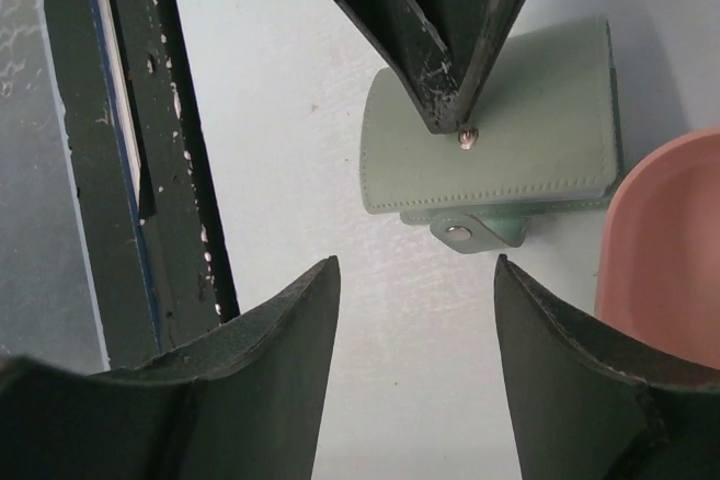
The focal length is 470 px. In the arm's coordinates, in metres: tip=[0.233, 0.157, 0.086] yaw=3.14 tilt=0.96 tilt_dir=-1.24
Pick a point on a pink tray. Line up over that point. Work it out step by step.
Pink tray: at (695, 254)
Where the gripper would land: (476, 255)
Gap right in the picture ≈ 0.085 m
Gap up in the picture ≈ 0.002 m
Picture right, in the arm's axes = (cos(yaw), sin(yaw)) = (cos(3.14), sin(3.14)) = (-1.000, 0.002)
Picture up, in the arm's axes = (-sin(yaw), cos(yaw)) = (-0.002, -1.000)
Move = gap right * picture right + gap up * picture up = 0.085 * (-1.000, 0.002) + 0.002 * (-0.002, -1.000) = (-0.085, -0.002) m
Goal = tip + move = (0.233, 0.157) + (-0.085, -0.002) = (0.148, 0.155) m
Length of the move = sqrt((-0.085)^2 + (-0.002)^2) = 0.085 m
Lined up to begin with (within 0.02 m)? 0.085 >= 0.02, so no
